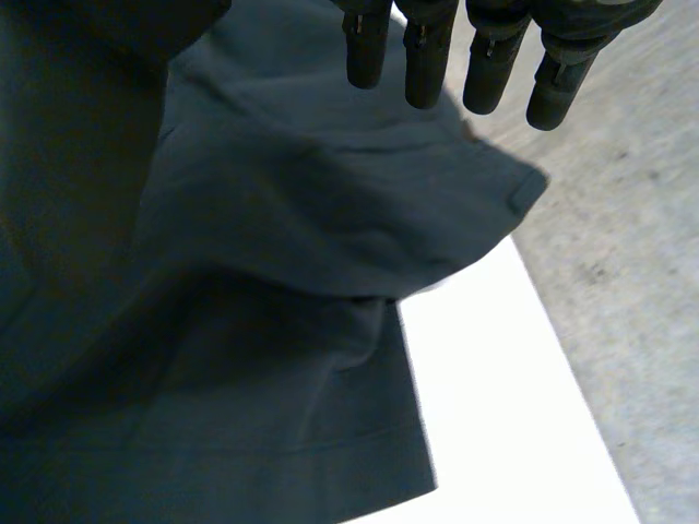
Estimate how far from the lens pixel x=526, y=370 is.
roughly 419 millimetres
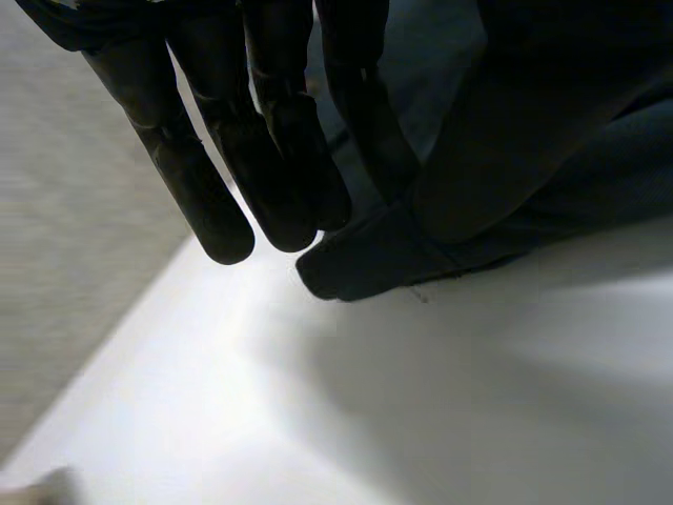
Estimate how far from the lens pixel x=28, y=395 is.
roughly 446 millimetres
